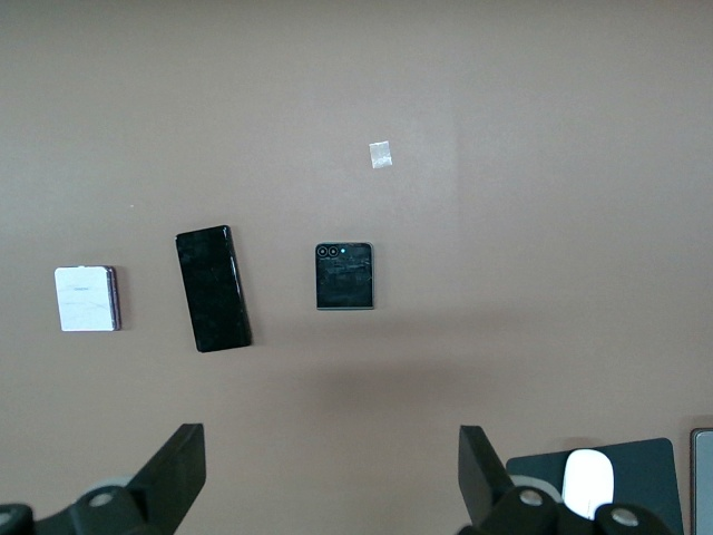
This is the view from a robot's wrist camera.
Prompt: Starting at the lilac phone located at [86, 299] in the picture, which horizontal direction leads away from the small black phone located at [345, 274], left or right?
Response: left

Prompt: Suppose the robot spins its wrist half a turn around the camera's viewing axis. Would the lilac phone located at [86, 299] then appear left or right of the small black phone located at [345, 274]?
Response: right

